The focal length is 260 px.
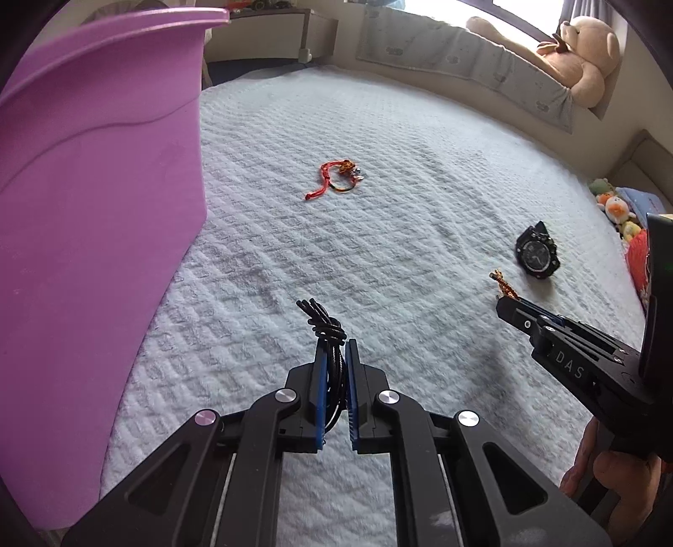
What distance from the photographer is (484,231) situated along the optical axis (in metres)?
0.276

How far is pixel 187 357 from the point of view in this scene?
0.144m

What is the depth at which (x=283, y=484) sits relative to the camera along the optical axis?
111mm

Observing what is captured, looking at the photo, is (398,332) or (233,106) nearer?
(398,332)

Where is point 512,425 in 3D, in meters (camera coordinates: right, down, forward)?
(0.137, 0.113, 0.143)

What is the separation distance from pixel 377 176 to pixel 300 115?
9.26 inches

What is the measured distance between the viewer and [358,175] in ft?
0.983

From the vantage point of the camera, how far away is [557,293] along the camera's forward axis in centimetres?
23.8

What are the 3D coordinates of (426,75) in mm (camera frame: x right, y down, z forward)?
(409, -942, 848)

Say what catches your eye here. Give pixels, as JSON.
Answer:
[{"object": "red cord bracelet", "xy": [337, 179]}, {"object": "purple bin", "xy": [93, 219]}, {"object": "teddy bear", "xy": [581, 59]}, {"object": "black cord necklace", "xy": [326, 324]}]

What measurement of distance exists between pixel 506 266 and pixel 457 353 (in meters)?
0.139

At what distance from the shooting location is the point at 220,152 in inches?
11.73

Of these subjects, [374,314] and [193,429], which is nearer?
[193,429]

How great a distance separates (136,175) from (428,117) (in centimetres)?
68.6

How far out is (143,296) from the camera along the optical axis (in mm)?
134

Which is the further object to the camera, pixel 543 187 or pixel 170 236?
pixel 543 187

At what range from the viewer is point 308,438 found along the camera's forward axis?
66 mm

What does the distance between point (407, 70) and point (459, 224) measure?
1.080 meters
